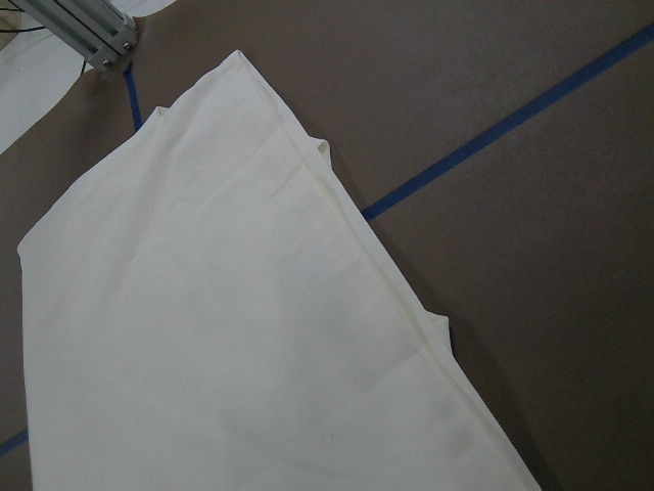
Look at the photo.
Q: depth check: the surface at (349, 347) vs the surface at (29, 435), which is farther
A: The surface at (29, 435)
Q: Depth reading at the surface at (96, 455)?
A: 35.2cm
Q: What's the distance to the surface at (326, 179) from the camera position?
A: 34.6cm
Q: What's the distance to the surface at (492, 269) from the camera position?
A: 26.7cm
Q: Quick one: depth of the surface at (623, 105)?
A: 26.5cm
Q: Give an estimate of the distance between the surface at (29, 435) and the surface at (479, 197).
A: 40.4cm
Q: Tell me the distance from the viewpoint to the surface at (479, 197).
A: 28.6cm
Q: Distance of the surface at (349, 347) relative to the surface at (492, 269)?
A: 9.5cm
